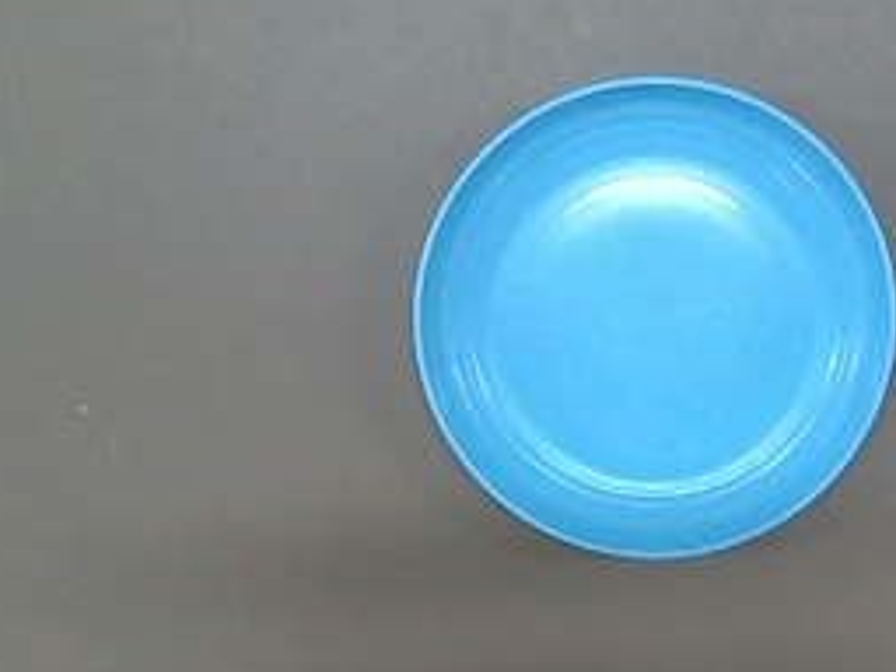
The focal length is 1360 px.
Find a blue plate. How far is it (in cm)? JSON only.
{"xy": [656, 278], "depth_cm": 57.0}
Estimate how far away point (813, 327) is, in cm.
57.0
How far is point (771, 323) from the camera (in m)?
0.571
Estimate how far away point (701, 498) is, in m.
0.577
